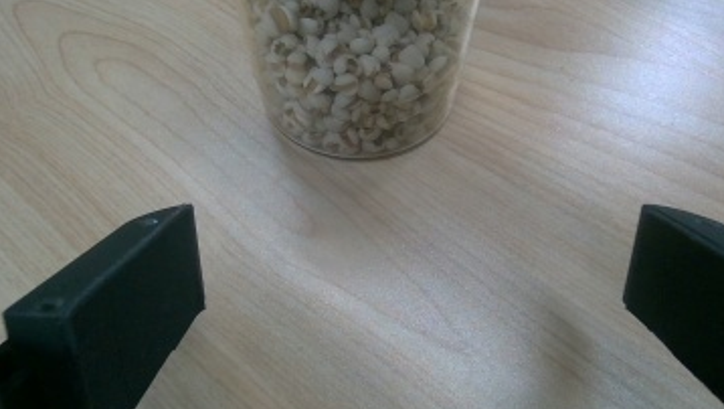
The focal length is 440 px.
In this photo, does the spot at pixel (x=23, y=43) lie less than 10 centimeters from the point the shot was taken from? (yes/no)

No.

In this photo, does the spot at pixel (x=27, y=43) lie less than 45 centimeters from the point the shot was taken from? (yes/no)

Yes.

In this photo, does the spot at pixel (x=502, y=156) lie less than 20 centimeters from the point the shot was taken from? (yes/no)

Yes.

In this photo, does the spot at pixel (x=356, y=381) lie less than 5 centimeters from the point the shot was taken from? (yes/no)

No.

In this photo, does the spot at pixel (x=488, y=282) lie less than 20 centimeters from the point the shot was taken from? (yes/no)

Yes.

